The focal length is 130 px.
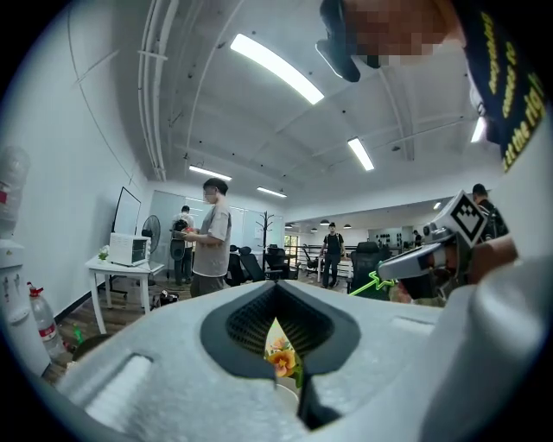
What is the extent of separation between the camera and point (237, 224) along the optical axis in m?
4.780

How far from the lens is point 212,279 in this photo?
3.462 ft

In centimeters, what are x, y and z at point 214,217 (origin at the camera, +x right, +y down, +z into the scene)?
(-51.4, -1.5, 102.2)

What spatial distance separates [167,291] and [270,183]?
4.994 meters

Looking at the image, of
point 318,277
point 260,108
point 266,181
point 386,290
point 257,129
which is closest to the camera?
point 386,290

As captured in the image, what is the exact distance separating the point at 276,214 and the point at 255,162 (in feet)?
8.523

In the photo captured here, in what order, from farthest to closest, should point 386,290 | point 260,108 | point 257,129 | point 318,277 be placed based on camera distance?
1. point 318,277
2. point 257,129
3. point 260,108
4. point 386,290

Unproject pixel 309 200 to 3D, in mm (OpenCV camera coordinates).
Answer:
(1393, -771, 5382)

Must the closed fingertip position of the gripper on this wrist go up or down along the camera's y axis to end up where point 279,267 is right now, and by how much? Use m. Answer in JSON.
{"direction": "down", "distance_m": 0.812}

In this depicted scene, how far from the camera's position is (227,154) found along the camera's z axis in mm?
3684

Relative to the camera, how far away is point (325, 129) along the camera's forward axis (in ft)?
8.593

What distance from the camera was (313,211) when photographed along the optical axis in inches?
203.93

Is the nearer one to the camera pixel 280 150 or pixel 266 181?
pixel 280 150

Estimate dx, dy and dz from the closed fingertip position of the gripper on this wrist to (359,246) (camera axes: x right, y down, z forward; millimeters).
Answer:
(1286, 377, 1701)

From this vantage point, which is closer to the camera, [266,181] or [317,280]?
[317,280]

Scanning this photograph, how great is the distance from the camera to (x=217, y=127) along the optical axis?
2648mm

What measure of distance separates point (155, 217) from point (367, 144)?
17.417 ft

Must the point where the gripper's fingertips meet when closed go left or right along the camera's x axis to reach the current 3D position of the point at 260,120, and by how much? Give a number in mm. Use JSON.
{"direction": "left", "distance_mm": 373}

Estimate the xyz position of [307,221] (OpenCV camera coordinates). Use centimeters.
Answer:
(135.1, 11.2, 570.4)

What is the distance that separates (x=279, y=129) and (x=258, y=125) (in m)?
0.501

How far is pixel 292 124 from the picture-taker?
2.602 metres

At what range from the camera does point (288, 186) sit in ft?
18.791

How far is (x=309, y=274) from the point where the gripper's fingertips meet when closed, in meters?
4.728

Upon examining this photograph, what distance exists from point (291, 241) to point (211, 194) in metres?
4.896

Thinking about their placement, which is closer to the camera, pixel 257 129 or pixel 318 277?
pixel 257 129

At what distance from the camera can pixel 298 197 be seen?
19.134ft

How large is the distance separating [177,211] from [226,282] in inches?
114.12
